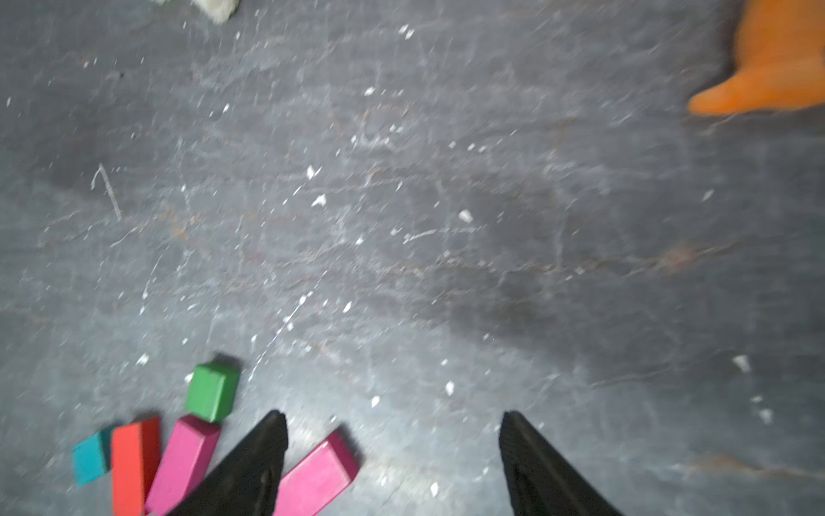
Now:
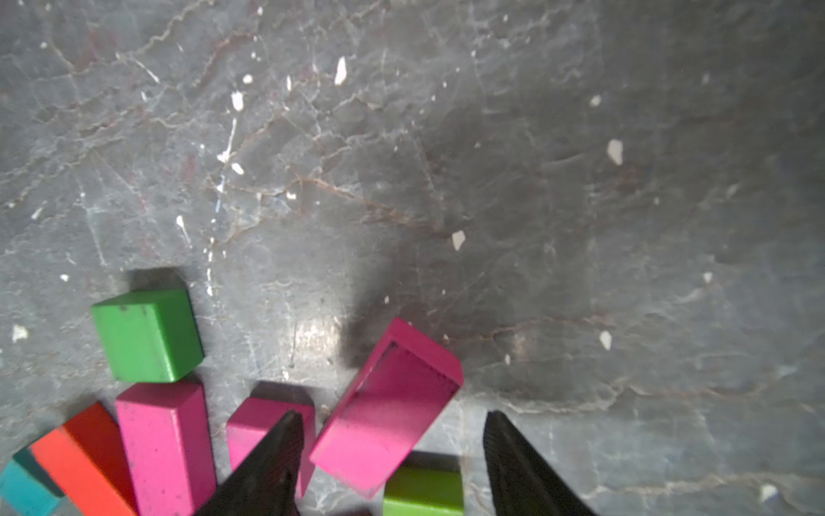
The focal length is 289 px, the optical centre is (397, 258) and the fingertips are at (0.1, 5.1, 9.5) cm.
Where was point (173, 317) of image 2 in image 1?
[229, 386]
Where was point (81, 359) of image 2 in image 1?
[165, 387]
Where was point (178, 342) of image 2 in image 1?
[225, 400]
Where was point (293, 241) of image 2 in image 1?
[300, 370]
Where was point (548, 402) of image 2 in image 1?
out of view
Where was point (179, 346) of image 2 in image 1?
[224, 402]
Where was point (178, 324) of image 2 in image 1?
[229, 390]
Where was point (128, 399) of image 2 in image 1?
[183, 421]
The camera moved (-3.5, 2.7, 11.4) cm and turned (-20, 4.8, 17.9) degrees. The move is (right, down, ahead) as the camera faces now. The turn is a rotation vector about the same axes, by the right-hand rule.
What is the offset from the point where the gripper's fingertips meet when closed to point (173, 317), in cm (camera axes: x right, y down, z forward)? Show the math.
Match in image 1: (229, 386)
Lens distortion: small, but non-square pixels can throw off triangulation
Estimated depth ~ 11.0 cm
Right of the camera = (x - centre x) * depth / focal length = (173 - 397) * 11.0 / 289 = -8.5 cm
Down from the camera = (y - centre y) * depth / focal length = (317 - 258) * 11.0 / 289 = 2.2 cm
Offset = (right, down, depth) - fingertips = (-8.5, 2.2, 11.0) - (0.1, 5.1, 9.5) = (-8.6, -2.9, 1.5) cm
Is that point where the fingertips would close? no
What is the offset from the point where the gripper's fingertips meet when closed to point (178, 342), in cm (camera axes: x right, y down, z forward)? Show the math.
Match in image 1: (225, 400)
Lens distortion: small, but non-square pixels can throw off triangulation
Estimated depth ~ 11.1 cm
Right of the camera ~ -8.4 cm
Down from the camera ~ 3.0 cm
Offset = (right, down, depth) - fingertips = (-8.4, 3.0, 11.1) - (0.1, 5.1, 9.5) = (-8.5, -2.1, 1.6) cm
Is that point where the fingertips would close? no
